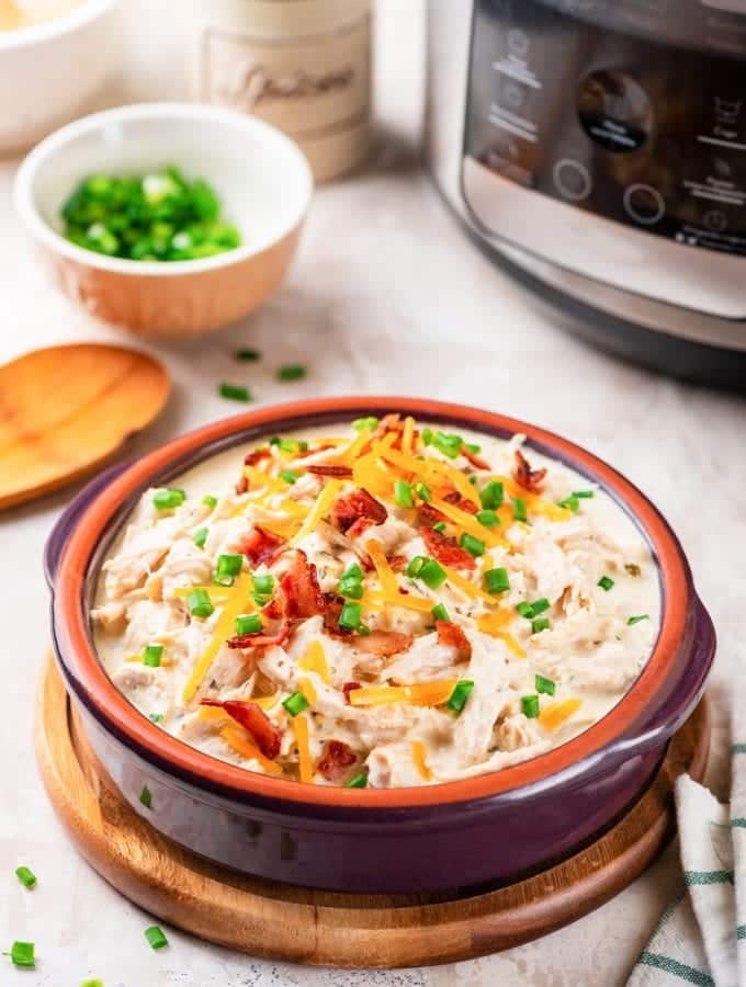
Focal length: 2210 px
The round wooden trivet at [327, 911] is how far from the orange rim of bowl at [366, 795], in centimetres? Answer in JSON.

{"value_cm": 4.8}

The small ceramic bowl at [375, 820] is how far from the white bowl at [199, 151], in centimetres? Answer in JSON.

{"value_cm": 38.4}

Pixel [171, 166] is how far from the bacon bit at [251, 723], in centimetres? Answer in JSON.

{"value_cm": 35.1}

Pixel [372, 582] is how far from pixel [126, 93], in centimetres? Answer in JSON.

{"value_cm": 44.6}

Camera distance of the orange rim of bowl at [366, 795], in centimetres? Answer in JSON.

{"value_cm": 56.1}

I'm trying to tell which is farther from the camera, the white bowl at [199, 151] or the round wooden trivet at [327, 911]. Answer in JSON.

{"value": "white bowl"}

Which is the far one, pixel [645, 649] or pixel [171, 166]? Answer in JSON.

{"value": "pixel [171, 166]"}

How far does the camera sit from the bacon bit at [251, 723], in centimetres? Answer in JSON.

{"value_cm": 58.2}

